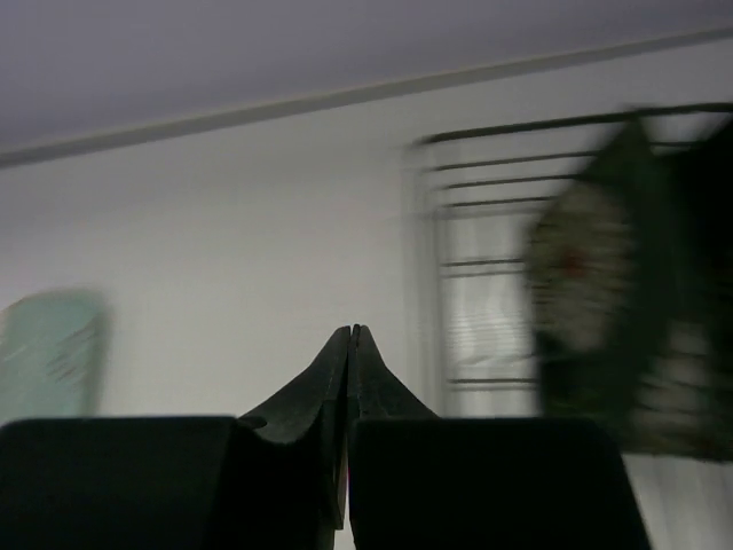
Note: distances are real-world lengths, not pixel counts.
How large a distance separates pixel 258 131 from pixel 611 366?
18.30 inches

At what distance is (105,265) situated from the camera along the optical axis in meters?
0.543

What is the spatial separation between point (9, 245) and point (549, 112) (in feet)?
2.254

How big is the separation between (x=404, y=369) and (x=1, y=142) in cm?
65.8

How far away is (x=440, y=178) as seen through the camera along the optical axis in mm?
487

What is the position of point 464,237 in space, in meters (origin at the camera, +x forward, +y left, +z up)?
(0.459, -0.097, 0.041)

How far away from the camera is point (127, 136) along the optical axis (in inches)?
24.37

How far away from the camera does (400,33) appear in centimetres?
49.1

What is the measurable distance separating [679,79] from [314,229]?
0.412 meters

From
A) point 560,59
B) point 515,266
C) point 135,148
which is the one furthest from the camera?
point 135,148

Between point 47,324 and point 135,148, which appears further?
point 135,148

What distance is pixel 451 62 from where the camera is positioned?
530 millimetres

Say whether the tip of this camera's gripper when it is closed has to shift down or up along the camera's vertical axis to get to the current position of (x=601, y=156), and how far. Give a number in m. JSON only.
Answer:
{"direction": "up", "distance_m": 0.103}

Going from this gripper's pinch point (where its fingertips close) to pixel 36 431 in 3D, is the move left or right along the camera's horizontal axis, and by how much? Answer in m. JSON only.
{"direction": "left", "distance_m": 0.020}

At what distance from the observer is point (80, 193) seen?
0.591 m

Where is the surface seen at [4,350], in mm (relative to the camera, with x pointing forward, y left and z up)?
(507, 413, -81)

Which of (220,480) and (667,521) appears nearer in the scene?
(220,480)

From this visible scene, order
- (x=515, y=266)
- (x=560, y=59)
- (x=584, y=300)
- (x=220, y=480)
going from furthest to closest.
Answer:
1. (x=560, y=59)
2. (x=515, y=266)
3. (x=584, y=300)
4. (x=220, y=480)

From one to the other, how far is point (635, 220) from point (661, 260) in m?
0.035

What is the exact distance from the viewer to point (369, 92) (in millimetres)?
552

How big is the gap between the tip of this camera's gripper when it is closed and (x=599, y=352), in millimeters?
238

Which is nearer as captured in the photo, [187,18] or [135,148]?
[187,18]

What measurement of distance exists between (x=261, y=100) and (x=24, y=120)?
33.3 centimetres

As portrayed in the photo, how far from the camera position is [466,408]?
1.340ft

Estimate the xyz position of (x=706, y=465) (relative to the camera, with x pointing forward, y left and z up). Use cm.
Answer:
(35.8, -26.9, -15.0)

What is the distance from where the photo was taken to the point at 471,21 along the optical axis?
477 millimetres

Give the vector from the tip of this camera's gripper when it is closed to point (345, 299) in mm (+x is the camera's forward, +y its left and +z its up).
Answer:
(316, 19, -3)
